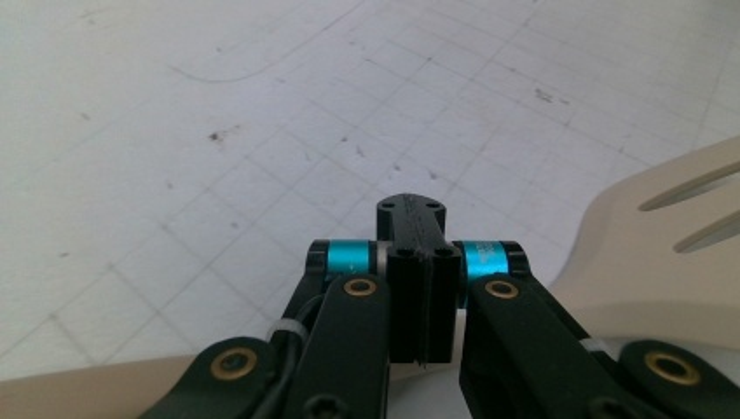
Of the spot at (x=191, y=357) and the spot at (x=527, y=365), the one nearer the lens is the spot at (x=527, y=365).
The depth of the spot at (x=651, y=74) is 0.186 meters.
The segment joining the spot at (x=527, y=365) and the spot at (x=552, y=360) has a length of 0.004 meters.
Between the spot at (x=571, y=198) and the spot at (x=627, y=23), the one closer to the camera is the spot at (x=571, y=198).
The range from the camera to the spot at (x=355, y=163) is 0.149 meters.
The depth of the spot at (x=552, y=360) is 0.051 meters.
